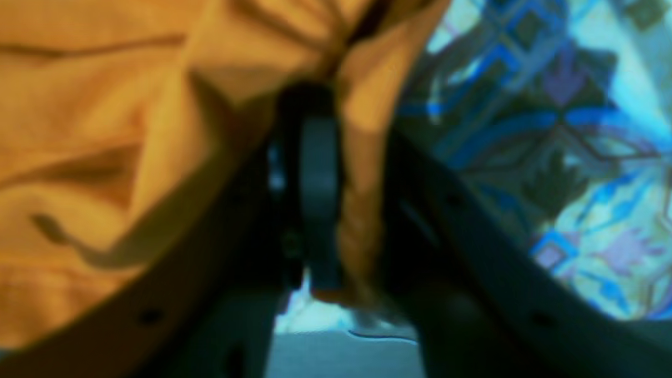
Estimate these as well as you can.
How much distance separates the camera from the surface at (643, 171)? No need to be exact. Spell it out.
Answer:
Twelve centimetres.
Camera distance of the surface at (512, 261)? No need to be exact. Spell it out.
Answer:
Seven centimetres.
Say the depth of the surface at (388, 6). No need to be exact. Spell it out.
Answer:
Nine centimetres.
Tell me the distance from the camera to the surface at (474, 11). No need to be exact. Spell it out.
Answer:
Ten centimetres.
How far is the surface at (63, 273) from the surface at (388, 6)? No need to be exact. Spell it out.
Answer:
Eleven centimetres.
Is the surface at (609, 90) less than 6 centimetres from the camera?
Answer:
No.
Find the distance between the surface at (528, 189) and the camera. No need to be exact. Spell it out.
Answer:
Twelve centimetres.
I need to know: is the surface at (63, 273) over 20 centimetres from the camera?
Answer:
No.
